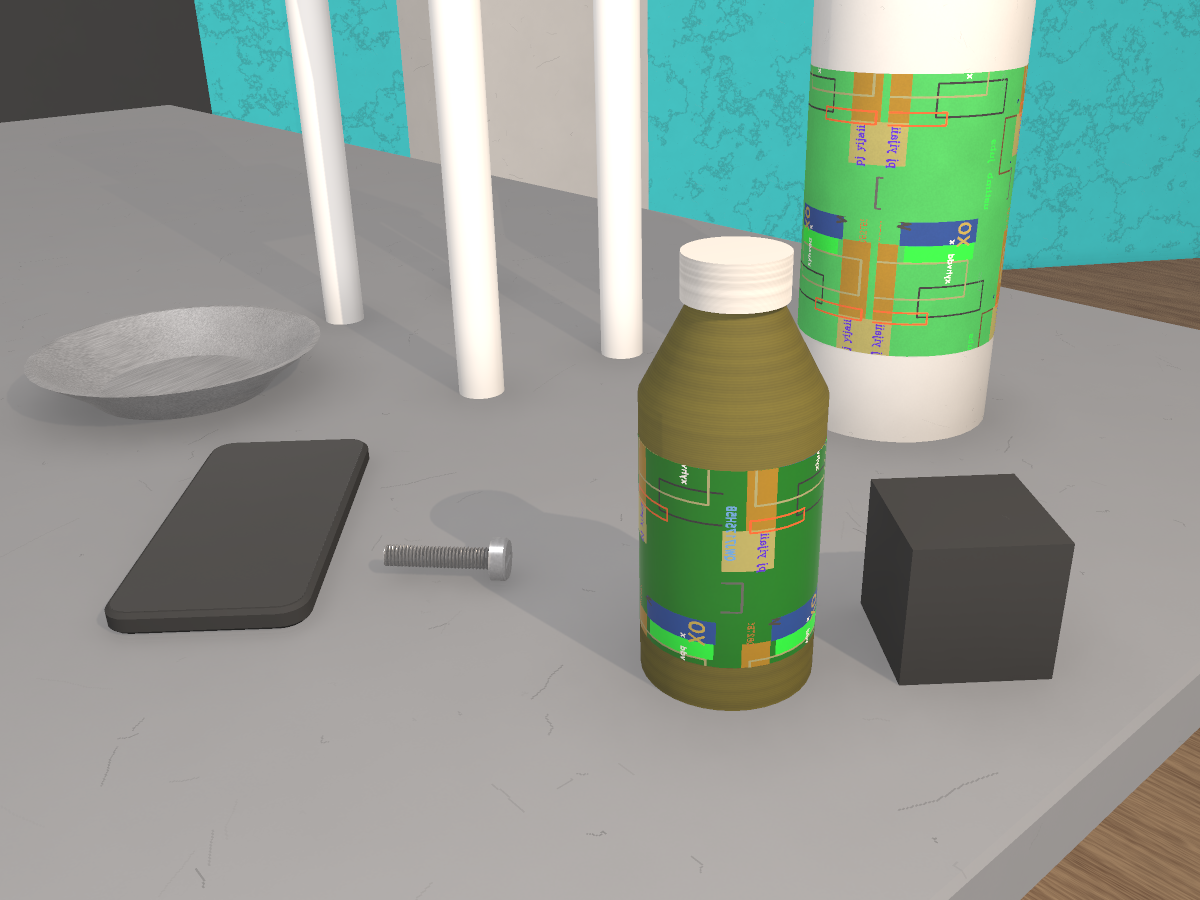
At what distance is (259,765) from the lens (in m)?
0.311

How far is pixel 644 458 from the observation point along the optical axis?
1.029ft

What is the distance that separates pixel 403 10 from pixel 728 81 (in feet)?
5.712

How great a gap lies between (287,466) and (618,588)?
163mm

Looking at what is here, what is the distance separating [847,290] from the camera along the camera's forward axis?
1.579 ft

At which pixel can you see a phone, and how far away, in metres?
(244, 540), 0.412 metres

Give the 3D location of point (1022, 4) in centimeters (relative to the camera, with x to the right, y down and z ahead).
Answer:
(16.3, -17.2, 43.5)

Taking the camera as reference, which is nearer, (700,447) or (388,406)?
(700,447)

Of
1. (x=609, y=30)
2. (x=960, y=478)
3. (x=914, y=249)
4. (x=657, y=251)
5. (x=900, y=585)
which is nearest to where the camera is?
(x=900, y=585)

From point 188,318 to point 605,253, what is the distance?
0.237 meters

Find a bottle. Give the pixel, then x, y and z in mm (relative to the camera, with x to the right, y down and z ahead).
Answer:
(731,484), at (35, 9, 298)

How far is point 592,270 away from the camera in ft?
2.527

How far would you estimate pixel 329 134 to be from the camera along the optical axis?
0.629 m

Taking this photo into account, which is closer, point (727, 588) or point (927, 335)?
point (727, 588)

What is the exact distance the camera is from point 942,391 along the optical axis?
1.607 feet

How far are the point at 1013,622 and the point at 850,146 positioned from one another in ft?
0.713

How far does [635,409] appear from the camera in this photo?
54.0 cm

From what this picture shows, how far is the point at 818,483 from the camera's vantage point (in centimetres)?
31.2

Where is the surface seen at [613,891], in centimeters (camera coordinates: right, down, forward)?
(0.3, 10.4, 26.7)
